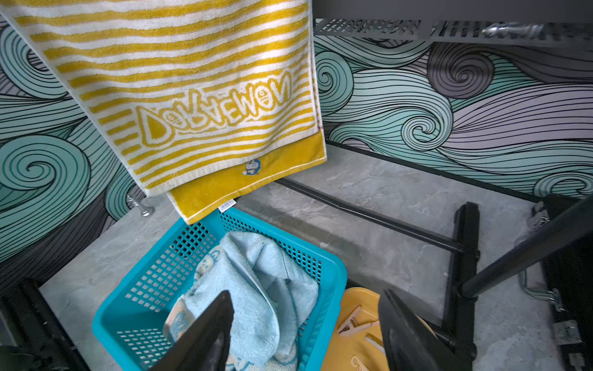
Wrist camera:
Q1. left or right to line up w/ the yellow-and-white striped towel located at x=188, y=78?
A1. Confirmed: left.

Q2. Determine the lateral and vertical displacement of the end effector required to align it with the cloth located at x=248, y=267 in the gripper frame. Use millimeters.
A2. To line the gripper up with the cloth located at x=248, y=267 in its own frame, it should move 93 millimeters to the left and 189 millimeters down.

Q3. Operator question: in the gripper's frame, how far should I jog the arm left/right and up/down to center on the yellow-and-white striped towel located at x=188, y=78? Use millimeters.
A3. The sideways and vertical offset from the gripper's axis to the yellow-and-white striped towel located at x=188, y=78 is 164 millimeters to the left and 81 millimeters up.

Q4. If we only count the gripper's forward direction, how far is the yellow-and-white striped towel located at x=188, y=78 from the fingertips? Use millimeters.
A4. The yellow-and-white striped towel located at x=188, y=78 is 263 millimeters ahead.

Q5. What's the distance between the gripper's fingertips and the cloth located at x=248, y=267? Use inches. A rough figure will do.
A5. The fingertips are 11 inches from the cloth located at x=248, y=267.

